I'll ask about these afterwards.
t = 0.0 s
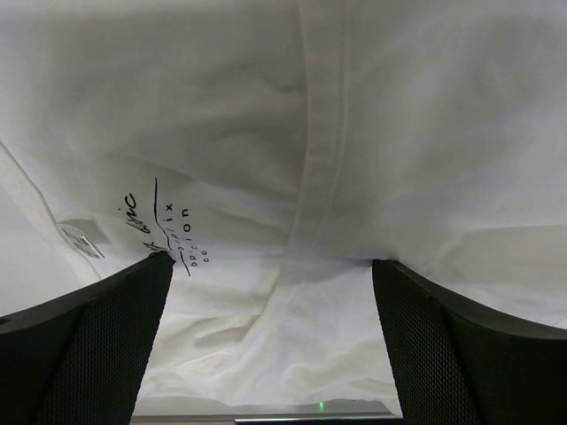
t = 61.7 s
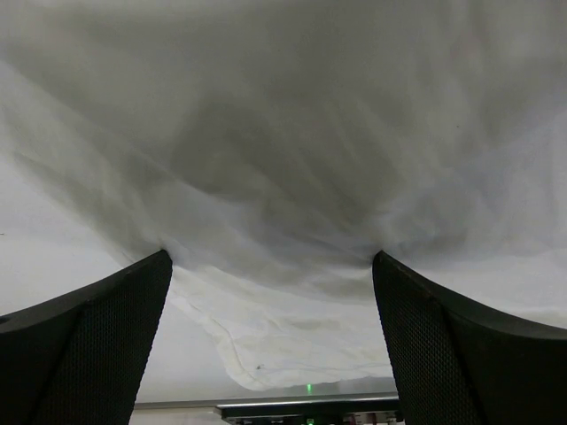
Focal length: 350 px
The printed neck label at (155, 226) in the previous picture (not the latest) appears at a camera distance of 0.125 m.
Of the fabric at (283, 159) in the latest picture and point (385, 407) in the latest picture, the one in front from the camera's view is the fabric at (283, 159) in the latest picture.
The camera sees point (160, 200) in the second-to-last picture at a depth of 0.116 m.
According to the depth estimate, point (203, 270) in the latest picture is 0.156 m from the camera.
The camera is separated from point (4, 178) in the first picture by 0.112 m.
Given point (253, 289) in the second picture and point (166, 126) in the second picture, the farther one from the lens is point (253, 289) in the second picture.
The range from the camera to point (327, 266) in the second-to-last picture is 0.139 m.
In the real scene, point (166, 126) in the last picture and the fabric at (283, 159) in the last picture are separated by 0.034 m, point to point.
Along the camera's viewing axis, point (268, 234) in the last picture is 0.133 m out.
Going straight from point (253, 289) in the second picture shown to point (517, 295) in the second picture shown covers 0.127 m.
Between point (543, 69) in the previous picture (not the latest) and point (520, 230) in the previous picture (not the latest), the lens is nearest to point (543, 69) in the previous picture (not the latest).
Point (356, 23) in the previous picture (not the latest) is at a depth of 0.074 m.
